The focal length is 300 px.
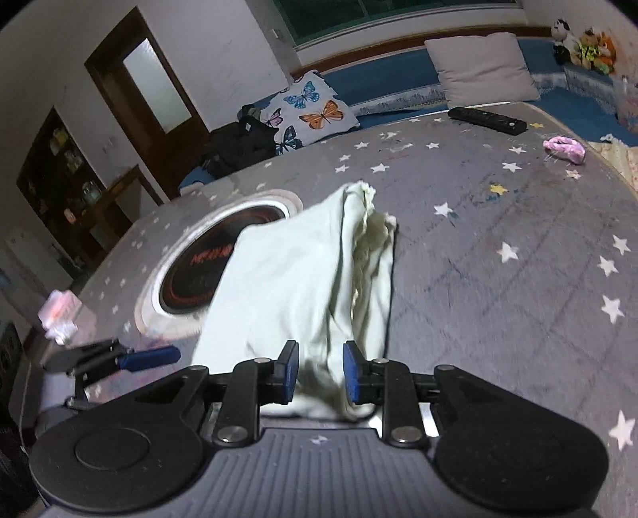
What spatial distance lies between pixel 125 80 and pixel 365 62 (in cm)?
227.0

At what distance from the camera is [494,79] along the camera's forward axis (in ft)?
3.780

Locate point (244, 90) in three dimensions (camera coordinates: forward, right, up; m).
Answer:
(1.816, -0.546, 1.367)

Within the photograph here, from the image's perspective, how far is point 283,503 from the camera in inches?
1.49

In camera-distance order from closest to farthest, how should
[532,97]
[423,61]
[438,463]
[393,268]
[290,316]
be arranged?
[438,463]
[290,316]
[393,268]
[532,97]
[423,61]

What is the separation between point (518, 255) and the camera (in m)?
0.215

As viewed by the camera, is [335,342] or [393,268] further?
[393,268]

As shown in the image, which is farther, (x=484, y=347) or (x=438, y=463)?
(x=484, y=347)

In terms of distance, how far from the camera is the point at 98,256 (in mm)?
3426

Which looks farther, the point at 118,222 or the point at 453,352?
the point at 118,222

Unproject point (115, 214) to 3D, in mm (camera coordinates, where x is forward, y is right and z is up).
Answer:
(2800, -2355, 721)

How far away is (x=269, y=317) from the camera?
0.195m

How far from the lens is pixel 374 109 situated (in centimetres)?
161.0

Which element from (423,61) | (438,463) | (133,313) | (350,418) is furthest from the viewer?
(423,61)

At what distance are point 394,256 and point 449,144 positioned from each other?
0.829 feet

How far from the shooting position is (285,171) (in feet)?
1.826

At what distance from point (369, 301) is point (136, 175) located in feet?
9.902

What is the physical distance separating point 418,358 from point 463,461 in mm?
159

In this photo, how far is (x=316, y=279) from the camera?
20.2 cm

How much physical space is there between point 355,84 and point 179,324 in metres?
1.790

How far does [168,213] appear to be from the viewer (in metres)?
0.729

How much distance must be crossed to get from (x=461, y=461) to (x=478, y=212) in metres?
0.284

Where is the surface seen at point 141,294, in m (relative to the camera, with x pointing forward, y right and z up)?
(0.454, -0.310, -0.030)
